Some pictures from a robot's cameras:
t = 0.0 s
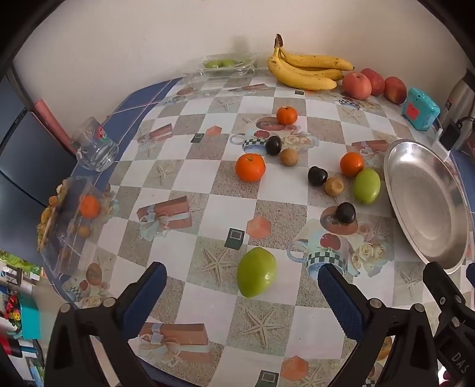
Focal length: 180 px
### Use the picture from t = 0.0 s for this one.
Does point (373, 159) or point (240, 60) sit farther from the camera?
Point (240, 60).

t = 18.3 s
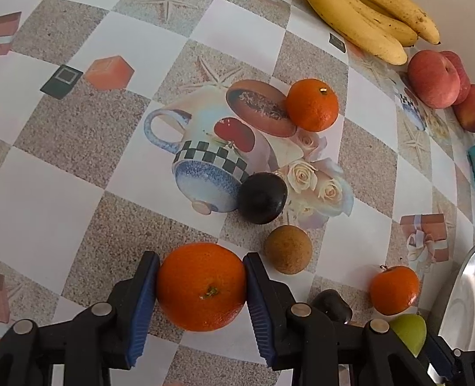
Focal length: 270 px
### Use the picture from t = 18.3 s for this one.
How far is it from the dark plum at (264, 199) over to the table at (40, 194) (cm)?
11.7 centimeters.

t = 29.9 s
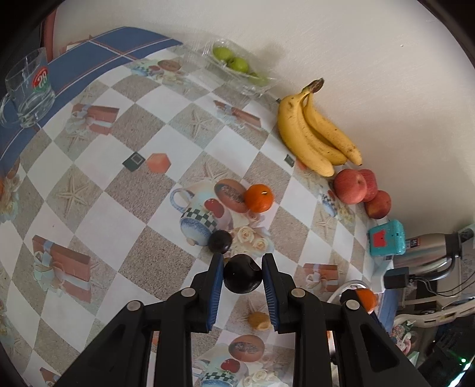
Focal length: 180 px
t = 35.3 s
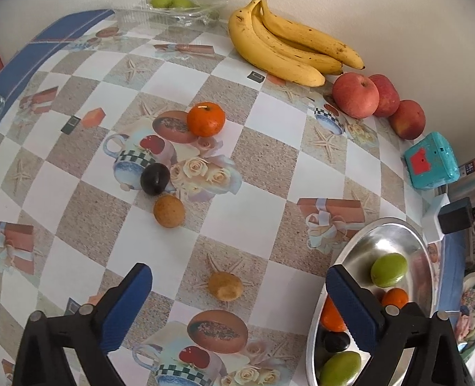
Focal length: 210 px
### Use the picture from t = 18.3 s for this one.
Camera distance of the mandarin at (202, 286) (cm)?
9.5 centimeters.

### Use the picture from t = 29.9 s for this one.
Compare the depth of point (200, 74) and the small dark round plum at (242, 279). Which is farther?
Point (200, 74).

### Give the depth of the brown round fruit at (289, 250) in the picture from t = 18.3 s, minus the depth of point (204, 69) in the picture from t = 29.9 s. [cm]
-15.6 centimeters.

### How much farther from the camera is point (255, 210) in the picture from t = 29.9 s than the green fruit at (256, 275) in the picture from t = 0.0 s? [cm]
5.9 centimeters.

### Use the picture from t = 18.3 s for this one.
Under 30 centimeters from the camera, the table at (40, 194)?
Yes.

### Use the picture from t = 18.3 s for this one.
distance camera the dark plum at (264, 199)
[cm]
13.3 centimeters.

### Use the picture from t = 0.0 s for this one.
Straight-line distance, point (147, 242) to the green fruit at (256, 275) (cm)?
16.4 centimeters.

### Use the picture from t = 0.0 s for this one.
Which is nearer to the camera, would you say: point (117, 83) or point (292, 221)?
Point (292, 221).

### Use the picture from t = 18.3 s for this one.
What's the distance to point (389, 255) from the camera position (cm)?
18.3 centimeters.

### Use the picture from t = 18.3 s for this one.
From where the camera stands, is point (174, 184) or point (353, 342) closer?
Point (353, 342).

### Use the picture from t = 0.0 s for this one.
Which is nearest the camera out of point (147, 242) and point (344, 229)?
Point (344, 229).

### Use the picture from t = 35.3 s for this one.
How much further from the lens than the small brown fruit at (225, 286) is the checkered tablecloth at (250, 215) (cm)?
4.6 centimeters.

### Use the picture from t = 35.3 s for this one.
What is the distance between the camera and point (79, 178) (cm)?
16.3 centimeters.

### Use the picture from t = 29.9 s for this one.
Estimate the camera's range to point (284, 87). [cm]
33.3 centimeters.

